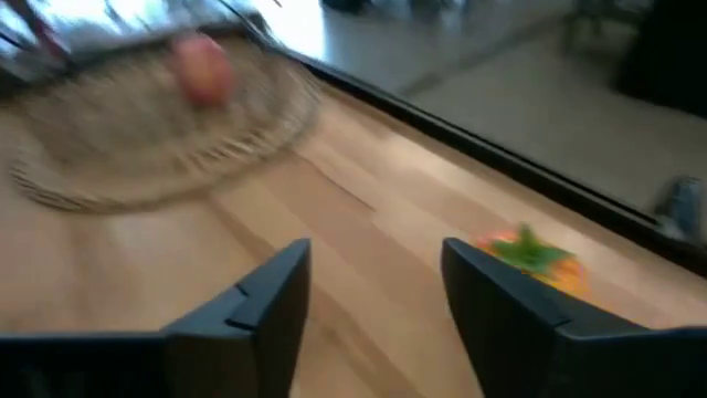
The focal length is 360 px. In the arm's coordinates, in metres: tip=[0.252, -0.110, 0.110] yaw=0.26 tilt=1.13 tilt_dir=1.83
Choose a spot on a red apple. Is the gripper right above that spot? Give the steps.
Red apple: at (202, 65)
Where the gripper would land: (365, 389)
Gap right in the picture ≈ -0.160 m
Gap up in the picture ≈ 0.292 m
Picture right, in the arm's axes = (cos(yaw), sin(yaw)) = (cos(0.26), sin(0.26)) = (0.966, 0.257)
Picture up, in the arm's axes = (-sin(yaw), cos(yaw)) = (-0.257, 0.966)
Move = gap right × picture right + gap up × picture up = -0.160 × (0.966, 0.257) + 0.292 × (-0.257, 0.966) = (-0.230, 0.241) m
Goal = tip + move = (0.252, -0.110) + (-0.230, 0.241) = (0.022, 0.131) m
Distance to move = √((-0.230)² + 0.241²) = 0.333 m
Lined up (within 0.02 m)? 0.333 ≥ 0.02, so no
